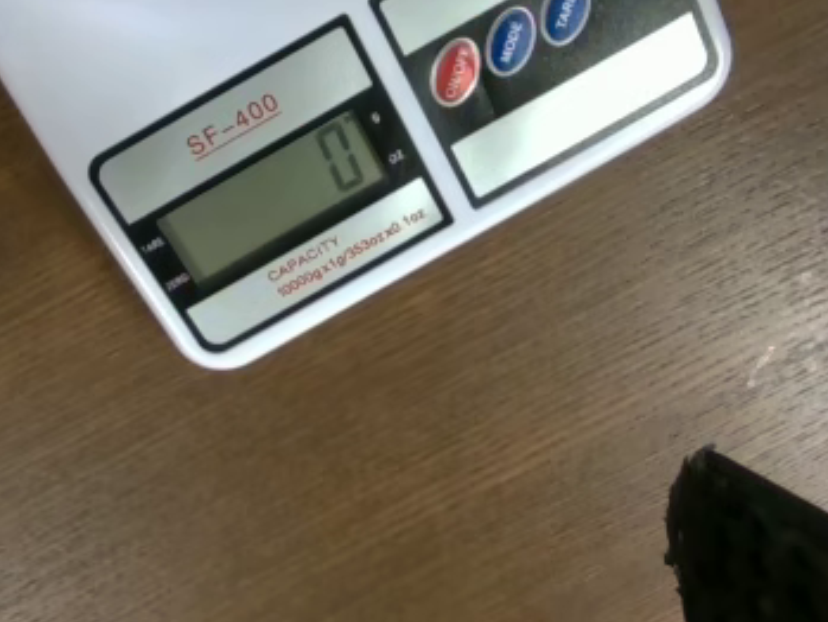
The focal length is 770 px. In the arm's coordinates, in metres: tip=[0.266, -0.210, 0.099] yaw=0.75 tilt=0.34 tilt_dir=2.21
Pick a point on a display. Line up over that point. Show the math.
Display: pixel (319, 169)
Spot straight below the gripper: (305, 309)
Offset right in the picture: about 0.003 m
Offset up in the picture: about 0.034 m
Picture right, in the arm's axes = (cos(yaw), sin(yaw)) = (cos(0.75), sin(0.75)) = (0.732, 0.682)
Picture up, in the arm's axes = (-sin(yaw), cos(yaw)) = (-0.682, 0.732)
Move = offset right * picture right + offset up * picture up = 0.003 * (0.732, 0.682) + 0.034 * (-0.682, 0.732) = (-0.021, 0.027) m
New position = tip + move = (0.266, -0.210) + (-0.021, 0.027) = (0.245, -0.183) m
Length of the move = sqrt((-0.021)^2 + 0.027^2) = 0.034 m
Lined up to begin with (within 0.02 m)? 0.034 >= 0.02, so no
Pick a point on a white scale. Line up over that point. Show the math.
White scale: pixel (335, 1)
Spot straight below the gripper: (305, 309)
Offset right in the picture: about 0.006 m
Offset up in the picture: about 0.071 m
Picture right, in the arm's axes = (cos(yaw), sin(yaw)) = (cos(0.75), sin(0.75)) = (0.732, 0.682)
Picture up, in the arm's axes = (-sin(yaw), cos(yaw)) = (-0.682, 0.732)
Move = offset right * picture right + offset up * picture up = 0.006 * (0.732, 0.682) + 0.071 * (-0.682, 0.732) = (-0.044, 0.056) m
New position = tip + move = (0.266, -0.210) + (-0.044, 0.056) = (0.222, -0.154) m
Length of the move = sqrt((-0.044)^2 + 0.056^2) = 0.071 m
Lined up to begin with (within 0.02 m)? 0.071 >= 0.02, so no
